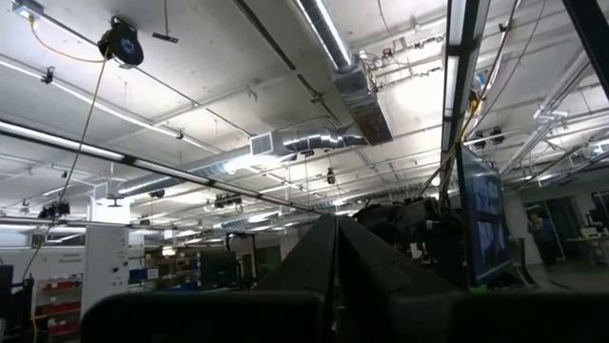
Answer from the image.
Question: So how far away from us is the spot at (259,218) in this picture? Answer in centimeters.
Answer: About 445.4 centimeters

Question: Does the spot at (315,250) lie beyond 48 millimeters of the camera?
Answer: Yes

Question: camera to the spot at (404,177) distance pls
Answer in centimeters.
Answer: About 460.5 centimeters

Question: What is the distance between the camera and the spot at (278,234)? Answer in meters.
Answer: About 4.283 meters

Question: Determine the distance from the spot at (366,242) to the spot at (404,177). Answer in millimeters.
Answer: About 4748 millimeters

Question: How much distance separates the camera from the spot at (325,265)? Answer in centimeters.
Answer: About 6.9 centimeters

